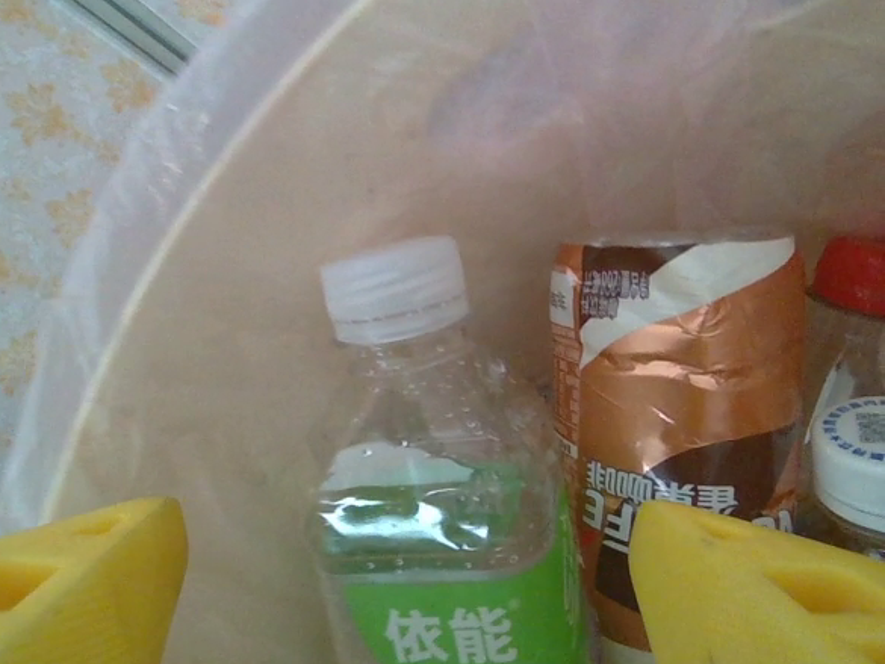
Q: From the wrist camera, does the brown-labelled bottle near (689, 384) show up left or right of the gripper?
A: Right.
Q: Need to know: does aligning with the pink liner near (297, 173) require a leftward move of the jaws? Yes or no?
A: Yes.
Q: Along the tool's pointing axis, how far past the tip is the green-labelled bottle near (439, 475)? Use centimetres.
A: About 2.6 centimetres.
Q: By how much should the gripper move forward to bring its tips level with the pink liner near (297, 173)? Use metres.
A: About 0.050 metres.
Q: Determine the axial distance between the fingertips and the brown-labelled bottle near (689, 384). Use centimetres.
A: About 4.0 centimetres.
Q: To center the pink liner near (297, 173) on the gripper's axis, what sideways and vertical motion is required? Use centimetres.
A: Left 2.3 centimetres and up 4.4 centimetres.
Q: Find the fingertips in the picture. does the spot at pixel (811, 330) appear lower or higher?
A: Higher.
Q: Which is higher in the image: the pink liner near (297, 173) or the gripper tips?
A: The pink liner near (297, 173).
